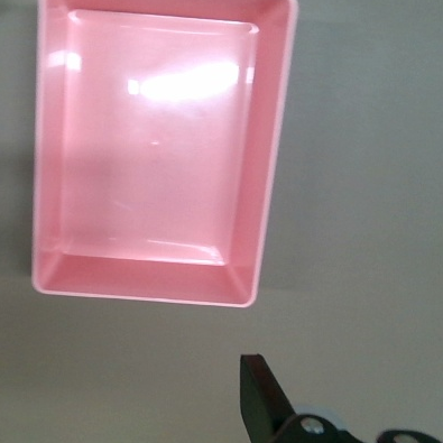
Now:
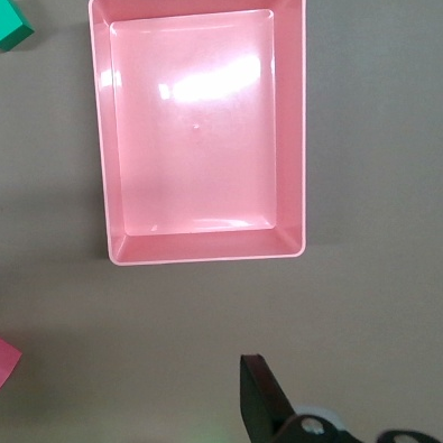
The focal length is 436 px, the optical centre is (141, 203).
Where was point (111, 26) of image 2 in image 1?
[73, 12]
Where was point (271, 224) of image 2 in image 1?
[223, 261]
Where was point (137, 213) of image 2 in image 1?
[77, 230]
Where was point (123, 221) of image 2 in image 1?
[58, 234]
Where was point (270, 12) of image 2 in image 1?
[254, 27]
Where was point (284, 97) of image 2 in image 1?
[256, 125]
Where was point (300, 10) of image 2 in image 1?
[287, 32]
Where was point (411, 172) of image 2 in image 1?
[377, 223]
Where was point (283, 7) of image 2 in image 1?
[268, 23]
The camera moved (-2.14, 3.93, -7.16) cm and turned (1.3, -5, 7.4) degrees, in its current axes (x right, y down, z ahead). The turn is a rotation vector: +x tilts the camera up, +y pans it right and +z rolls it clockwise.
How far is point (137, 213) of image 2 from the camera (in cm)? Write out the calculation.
Same point in image 1: (77, 230)
Lens distortion: small
Without the rotation = (77, 230) rotated by (-1.3, 5, -7.4) degrees = (120, 245)
Shift in y = 245 - 213 = 32 px
Pixels from centre = 245 - 203 = 42 px
Depth = (focal length · move down - pixels from centre · move ahead) / shift = (436 · 3.93 - 42 · (-7.16)) / 32 = (1713.48 - (-300.72)) / 32 = 2014.2 / 32 = 62.9 cm
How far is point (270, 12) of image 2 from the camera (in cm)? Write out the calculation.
Same point in image 1: (254, 27)
Lens distortion: small
Without the rotation = (254, 27) rotated by (-1.3, 5, -7.4) degrees = (271, 19)
Shift in y = 19 - 12 = 7 px, too small to triangulate
Depth by eye ≈ 56.1 cm
